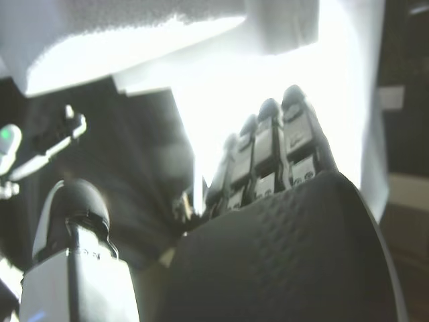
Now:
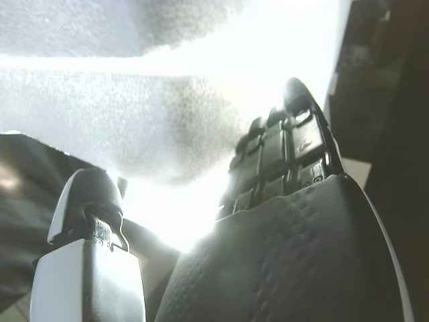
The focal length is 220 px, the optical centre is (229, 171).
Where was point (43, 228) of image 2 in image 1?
[137, 226]
